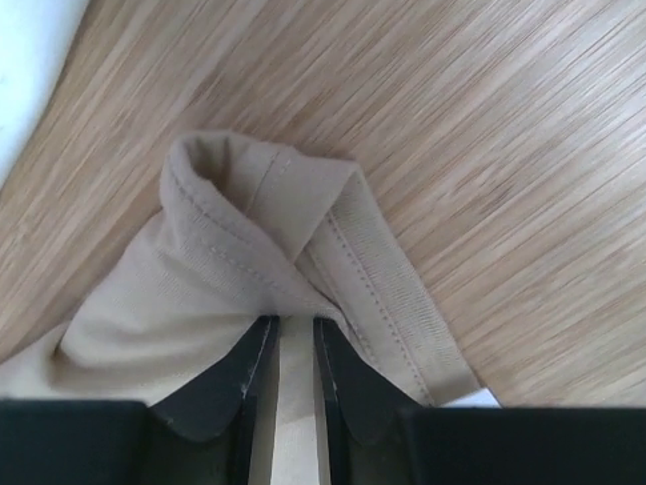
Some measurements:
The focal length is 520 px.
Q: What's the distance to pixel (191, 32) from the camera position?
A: About 5.0 in from the camera.
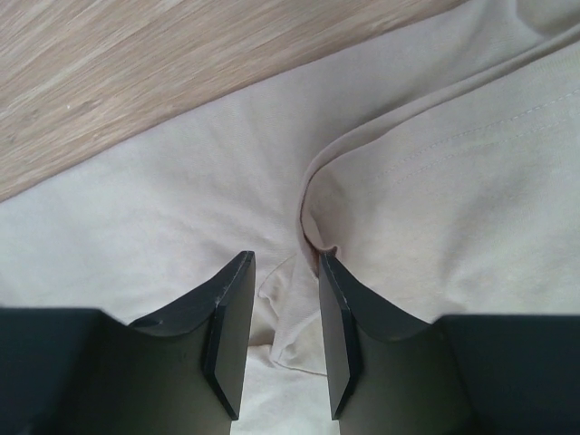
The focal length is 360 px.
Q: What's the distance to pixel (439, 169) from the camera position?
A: About 6.1 in from the camera.
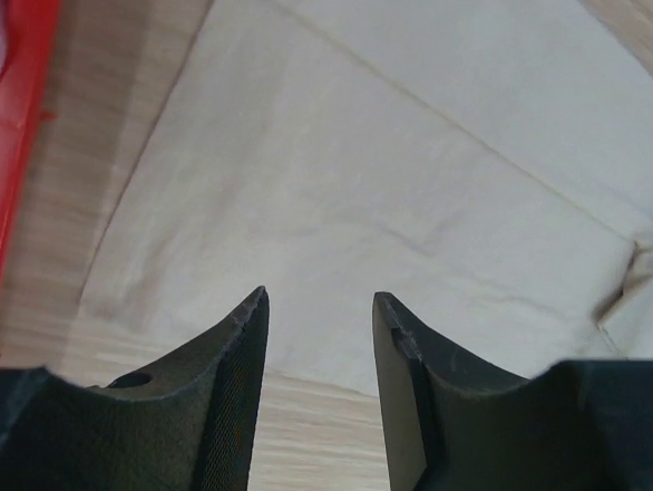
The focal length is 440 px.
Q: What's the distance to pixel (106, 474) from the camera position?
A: About 1.8 in from the camera.
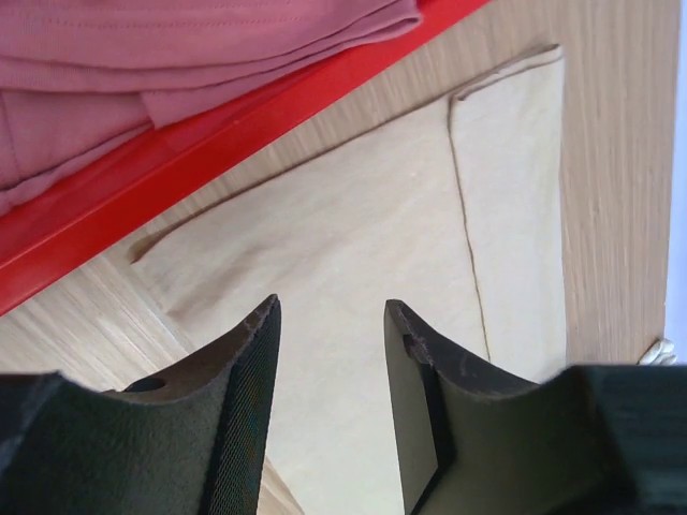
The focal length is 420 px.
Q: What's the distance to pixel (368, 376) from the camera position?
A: About 12.7 in from the camera.
